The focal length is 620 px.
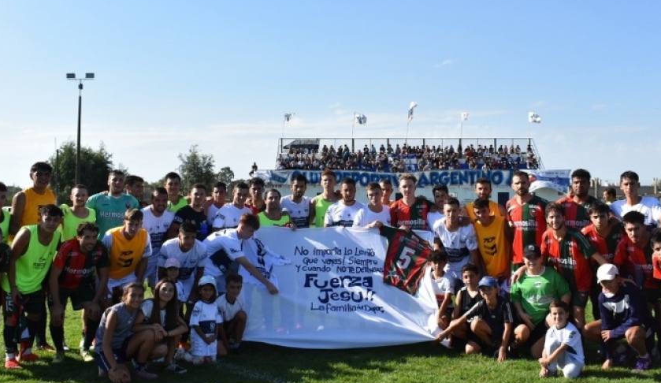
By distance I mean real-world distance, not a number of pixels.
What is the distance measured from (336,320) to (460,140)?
108ft

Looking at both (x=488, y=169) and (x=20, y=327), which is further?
(x=488, y=169)

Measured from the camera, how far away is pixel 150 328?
5.86 metres

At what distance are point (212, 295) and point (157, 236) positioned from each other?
1.56 metres

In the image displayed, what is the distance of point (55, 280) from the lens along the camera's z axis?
6341 millimetres

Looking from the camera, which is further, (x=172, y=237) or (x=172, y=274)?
(x=172, y=237)

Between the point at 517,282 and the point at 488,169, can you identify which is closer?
the point at 517,282

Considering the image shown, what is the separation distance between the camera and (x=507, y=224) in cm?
711

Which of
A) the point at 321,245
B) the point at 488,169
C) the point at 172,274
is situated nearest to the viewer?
the point at 172,274

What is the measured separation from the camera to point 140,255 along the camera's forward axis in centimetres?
681

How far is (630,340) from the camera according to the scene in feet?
19.2

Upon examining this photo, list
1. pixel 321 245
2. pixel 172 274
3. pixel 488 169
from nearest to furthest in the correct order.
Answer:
1. pixel 172 274
2. pixel 321 245
3. pixel 488 169

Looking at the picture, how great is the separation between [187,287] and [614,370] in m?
4.54

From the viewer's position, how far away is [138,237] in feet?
22.1

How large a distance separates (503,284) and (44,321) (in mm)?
5214

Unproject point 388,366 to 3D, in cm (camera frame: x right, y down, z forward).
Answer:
(58, 176, 616)

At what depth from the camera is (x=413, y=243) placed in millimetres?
7384

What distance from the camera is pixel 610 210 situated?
6974 mm

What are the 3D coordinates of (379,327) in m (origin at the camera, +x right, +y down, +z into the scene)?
(0.55, 1.54, 6.95)

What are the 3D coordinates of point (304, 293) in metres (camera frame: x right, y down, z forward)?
(-0.31, 1.21, 7.31)

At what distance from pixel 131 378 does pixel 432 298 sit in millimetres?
3340

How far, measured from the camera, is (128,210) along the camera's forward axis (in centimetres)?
705

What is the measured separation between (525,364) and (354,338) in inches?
73.3
